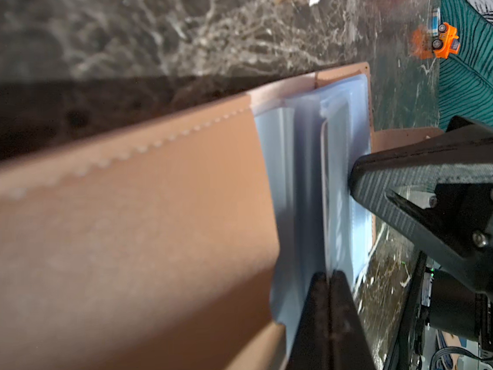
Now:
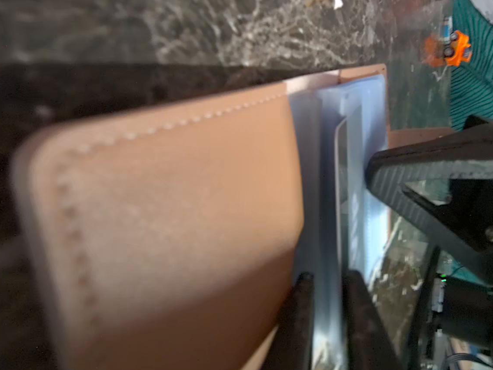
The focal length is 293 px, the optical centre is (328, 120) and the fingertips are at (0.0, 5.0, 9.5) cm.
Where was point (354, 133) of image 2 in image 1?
[336, 137]
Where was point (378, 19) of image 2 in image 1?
[361, 14]
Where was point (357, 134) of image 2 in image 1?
[339, 137]
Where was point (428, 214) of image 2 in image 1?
[414, 220]
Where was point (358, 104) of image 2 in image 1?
[338, 106]
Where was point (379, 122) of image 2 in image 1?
[362, 124]
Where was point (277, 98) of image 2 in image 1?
[238, 114]
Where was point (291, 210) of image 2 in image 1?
[263, 229]
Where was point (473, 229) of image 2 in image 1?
[460, 234]
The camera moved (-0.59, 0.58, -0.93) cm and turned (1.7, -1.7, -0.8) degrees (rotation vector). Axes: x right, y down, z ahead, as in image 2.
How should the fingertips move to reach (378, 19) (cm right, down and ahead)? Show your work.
Same point in image 1: (361, 14)
Lens distortion: small
With the camera's turn undone = (361, 14) rotated by (-1.7, 1.7, 0.8) degrees = (371, 24)
Shift in x = 371 - 378 = -7 px, too small to triangulate
Depth ~ 17.4 cm
Right of the camera ~ 3.0 cm
Down from the camera ~ -5.6 cm
From the fingertips = (right, down, depth) - fingertips = (3.0, -5.6, 17.4) - (0.0, 5.0, 9.5) = (3.0, -10.6, 7.9) cm
If I closed now, would that point be between the fingertips? no
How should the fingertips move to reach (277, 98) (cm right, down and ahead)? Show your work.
Same point in image 1: (238, 114)
Lens distortion: small
With the camera's turn undone = (238, 114) rotated by (-1.7, 1.7, 0.8) degrees = (247, 122)
Shift in x = 247 - 277 = -30 px
Pixels from centre = 247 - 328 = -81 px
Depth = (focal length * move right - pixels from centre * move ahead) / shift = (293 * (-0.59) - (-81) * (-0.93)) / (-30) = (-172.87 - 75.33) / (-30) = -248.2 / (-30) = 8.3 cm
Right of the camera = (x - centre x) * depth / focal length = (277 - 328) * 8.3 / 293 = -1.4 cm
Down from the camera = (y - centre y) * depth / focal length = (98 - 120) * 8.3 / 293 = -0.6 cm
From the fingertips = (right, down, depth) - fingertips = (-1.4, -0.6, 8.3) - (0.0, 5.0, 9.5) = (-1.4, -5.6, -1.2) cm
If I closed now, would that point be between the fingertips? no
